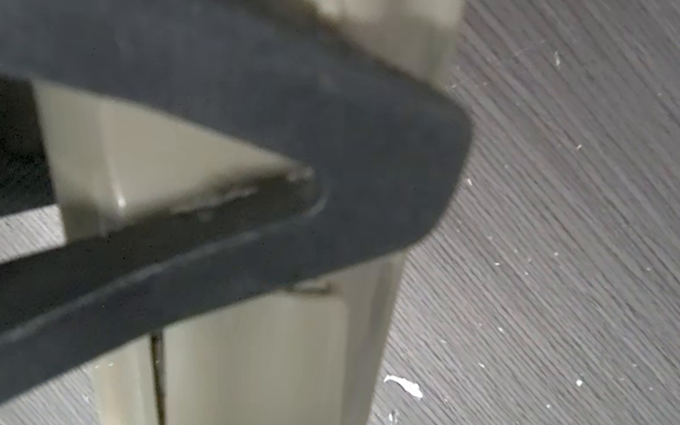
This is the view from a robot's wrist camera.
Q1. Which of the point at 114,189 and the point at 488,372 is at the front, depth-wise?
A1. the point at 114,189

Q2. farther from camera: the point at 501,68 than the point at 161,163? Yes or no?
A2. yes

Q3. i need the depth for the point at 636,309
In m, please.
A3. 0.240 meters

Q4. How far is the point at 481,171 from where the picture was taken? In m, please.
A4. 0.229 meters

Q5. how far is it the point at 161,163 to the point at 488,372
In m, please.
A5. 0.206 meters

